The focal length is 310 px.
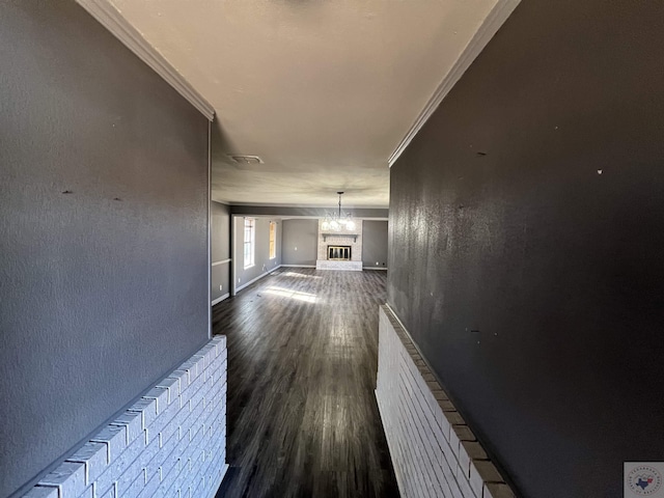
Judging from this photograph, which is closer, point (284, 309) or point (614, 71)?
point (614, 71)

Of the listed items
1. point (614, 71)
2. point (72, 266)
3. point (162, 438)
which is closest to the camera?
point (614, 71)

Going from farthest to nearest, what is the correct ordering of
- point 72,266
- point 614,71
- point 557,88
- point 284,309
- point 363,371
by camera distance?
point 284,309 > point 363,371 > point 72,266 > point 557,88 > point 614,71

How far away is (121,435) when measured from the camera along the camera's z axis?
3.42ft

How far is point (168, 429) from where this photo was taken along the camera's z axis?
137 cm

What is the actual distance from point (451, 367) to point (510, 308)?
54 cm

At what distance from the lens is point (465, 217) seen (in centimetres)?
117

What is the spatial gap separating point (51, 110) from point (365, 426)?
2.99 metres

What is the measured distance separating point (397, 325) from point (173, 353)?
1594 millimetres

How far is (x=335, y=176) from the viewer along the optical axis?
3.75 m

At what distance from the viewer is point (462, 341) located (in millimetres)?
1184

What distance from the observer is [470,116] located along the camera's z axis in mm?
1146

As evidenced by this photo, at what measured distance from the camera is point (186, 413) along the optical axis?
153cm

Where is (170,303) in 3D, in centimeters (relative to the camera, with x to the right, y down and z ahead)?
(-74, 25, 144)

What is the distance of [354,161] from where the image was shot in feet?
9.76

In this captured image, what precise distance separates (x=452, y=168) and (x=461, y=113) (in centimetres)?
21

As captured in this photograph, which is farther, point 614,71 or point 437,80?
point 437,80

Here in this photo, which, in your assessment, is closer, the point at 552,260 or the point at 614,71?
the point at 614,71

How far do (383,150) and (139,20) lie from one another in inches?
74.7

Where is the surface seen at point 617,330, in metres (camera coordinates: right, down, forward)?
(0.48, 0.14, 0.52)

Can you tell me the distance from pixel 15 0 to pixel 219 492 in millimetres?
2540

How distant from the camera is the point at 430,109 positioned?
1.63 meters

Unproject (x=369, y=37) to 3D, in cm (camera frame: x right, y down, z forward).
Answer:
(13, -75, 111)
